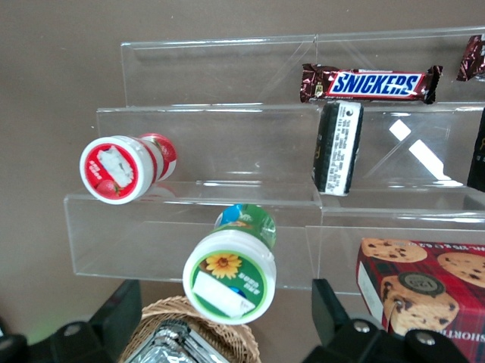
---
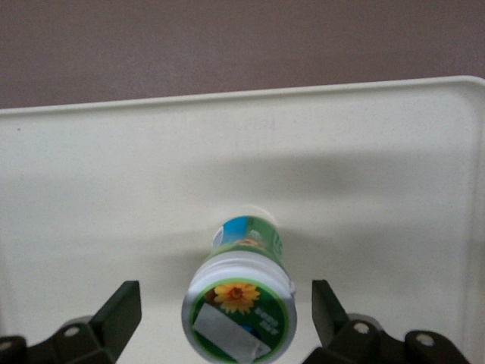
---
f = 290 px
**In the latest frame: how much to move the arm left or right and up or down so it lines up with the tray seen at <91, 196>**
10.6 centimetres left, then 3.4 centimetres up

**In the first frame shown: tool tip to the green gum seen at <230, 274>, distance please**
1.1 centimetres

